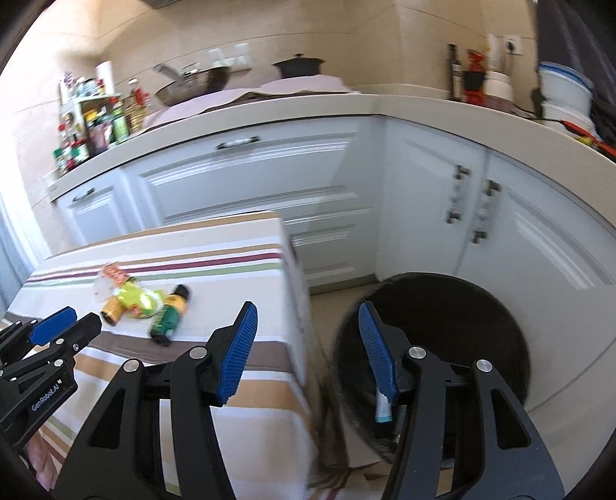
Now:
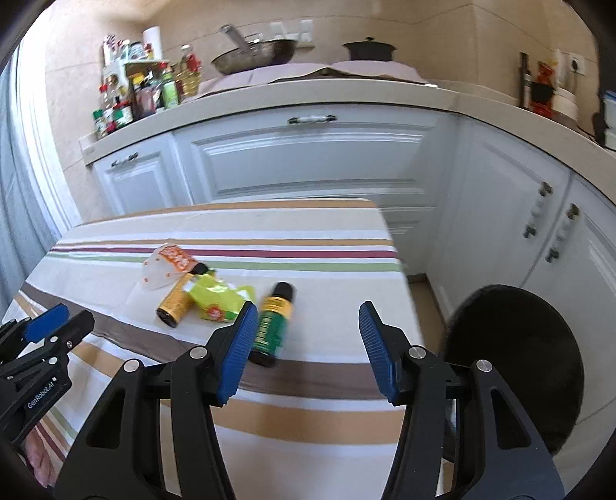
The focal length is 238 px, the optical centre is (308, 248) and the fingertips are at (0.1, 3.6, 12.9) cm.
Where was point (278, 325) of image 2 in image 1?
[170, 313]
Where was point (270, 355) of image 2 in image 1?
[164, 335]
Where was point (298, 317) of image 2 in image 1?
[193, 309]
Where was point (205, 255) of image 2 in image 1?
[139, 272]
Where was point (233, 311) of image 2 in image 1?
[148, 308]
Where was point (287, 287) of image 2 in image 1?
[182, 287]
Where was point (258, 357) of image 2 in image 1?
[157, 337]
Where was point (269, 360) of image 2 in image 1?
[165, 340]
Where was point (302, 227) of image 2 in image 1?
[211, 241]
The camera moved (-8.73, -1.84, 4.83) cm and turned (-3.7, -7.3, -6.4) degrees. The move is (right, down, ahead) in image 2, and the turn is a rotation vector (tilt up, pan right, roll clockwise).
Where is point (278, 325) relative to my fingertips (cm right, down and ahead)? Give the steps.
In image 1: (170, 313)
Lens distortion: too large to triangulate
Depth ≈ 16.3 cm
Right of the camera ≈ -2.1 cm
Down from the camera ≈ 5.5 cm
Offset = (right, down, depth) - fingertips = (-2.1, 5.5, 16.3) - (0.1, 3.6, 12.9) = (-2.2, 1.9, 3.4) cm
Is that point where the fingertips would close? no
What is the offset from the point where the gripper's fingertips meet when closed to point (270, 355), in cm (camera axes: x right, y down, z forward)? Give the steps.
In image 1: (164, 335)
Lens distortion: too large to triangulate
Depth ≈ 14.4 cm
Right of the camera ≈ -2.5 cm
Down from the camera ≈ 7.1 cm
Offset = (right, down, depth) - fingertips = (-2.5, 7.1, 14.4) - (0.1, 3.6, 12.9) = (-2.6, 3.5, 1.5) cm
Is that point where the fingertips would close? no
